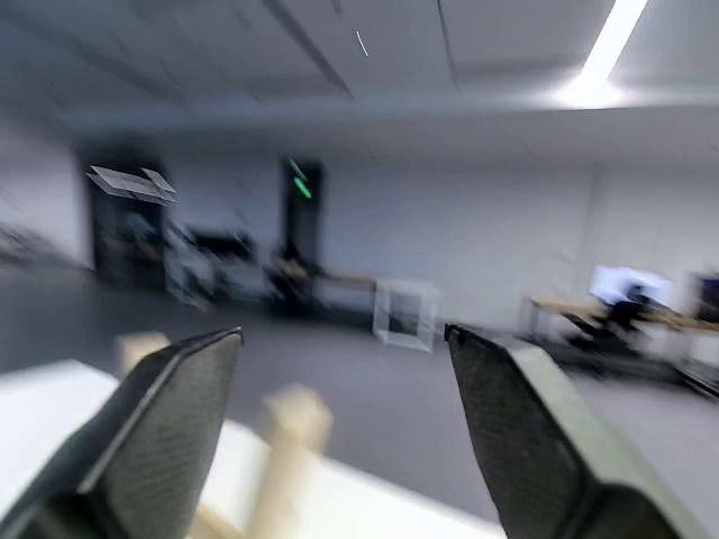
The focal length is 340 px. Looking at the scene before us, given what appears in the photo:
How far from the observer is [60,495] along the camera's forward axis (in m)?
0.046

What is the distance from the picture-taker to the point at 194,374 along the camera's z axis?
0.242 ft

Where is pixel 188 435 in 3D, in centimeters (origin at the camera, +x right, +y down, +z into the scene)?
(-3.5, 2.9, 7.1)

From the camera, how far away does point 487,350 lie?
7.7 cm

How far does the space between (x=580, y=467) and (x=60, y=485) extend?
0.248 ft

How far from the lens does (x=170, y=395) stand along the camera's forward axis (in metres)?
0.065

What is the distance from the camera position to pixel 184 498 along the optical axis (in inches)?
2.73

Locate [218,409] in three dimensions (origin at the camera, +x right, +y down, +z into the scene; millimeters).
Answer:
(-35, 29, 86)

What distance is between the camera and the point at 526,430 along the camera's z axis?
62 millimetres

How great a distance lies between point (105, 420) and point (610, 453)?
0.270ft

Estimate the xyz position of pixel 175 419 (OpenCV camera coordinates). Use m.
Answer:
(-0.036, 0.025, 0.067)

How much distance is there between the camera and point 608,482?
48 mm

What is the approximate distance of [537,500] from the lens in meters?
0.060

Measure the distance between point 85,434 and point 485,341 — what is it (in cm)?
7.7

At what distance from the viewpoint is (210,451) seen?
0.082 meters
